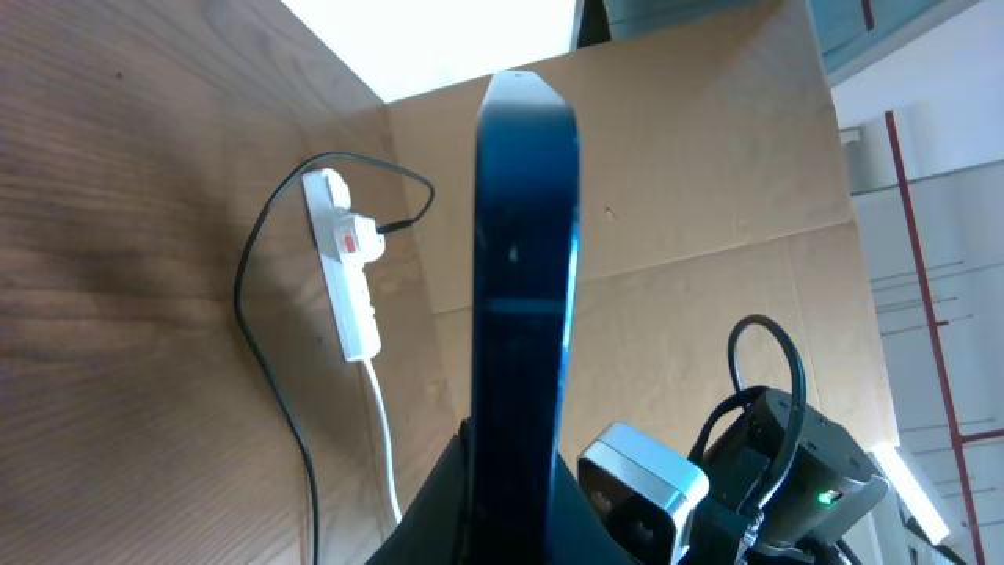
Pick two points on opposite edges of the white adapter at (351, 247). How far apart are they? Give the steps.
Real span: about 20.5 cm
Opposite edges: (333, 171), (376, 353)
Apparent span = sqrt((376 - 333)^2 + (353 - 171)^2) = 187 px
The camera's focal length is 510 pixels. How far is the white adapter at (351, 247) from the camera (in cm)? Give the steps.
Distance = focal length * real span / apparent span = 510 * 20.5 / 187 = 55.9 cm
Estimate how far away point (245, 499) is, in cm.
34.1
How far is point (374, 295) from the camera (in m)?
0.680
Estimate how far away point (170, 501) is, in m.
0.279
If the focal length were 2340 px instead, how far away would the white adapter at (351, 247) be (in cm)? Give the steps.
Distance = focal length * real span / apparent span = 2340 * 20.5 / 187 = 256.5 cm
